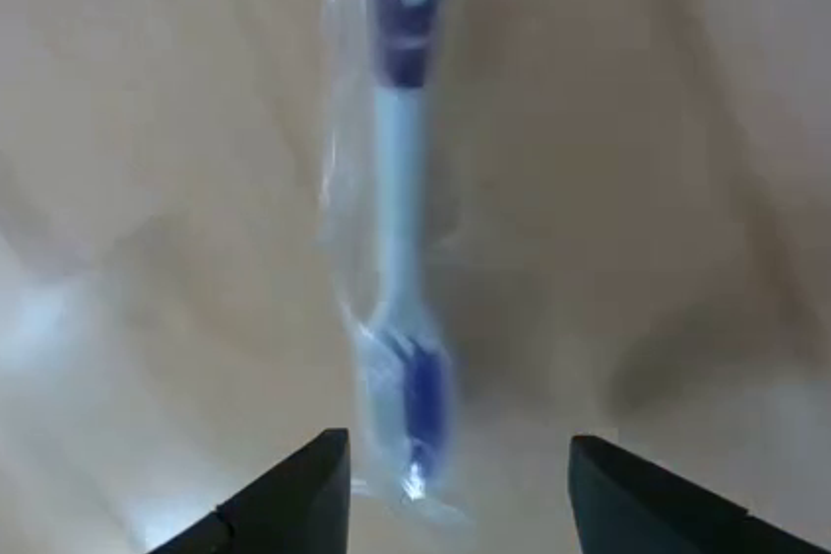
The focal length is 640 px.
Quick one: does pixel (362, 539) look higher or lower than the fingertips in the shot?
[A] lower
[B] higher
A
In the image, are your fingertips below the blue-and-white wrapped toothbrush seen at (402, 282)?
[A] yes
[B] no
A
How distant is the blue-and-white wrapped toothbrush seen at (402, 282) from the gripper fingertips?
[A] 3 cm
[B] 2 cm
A
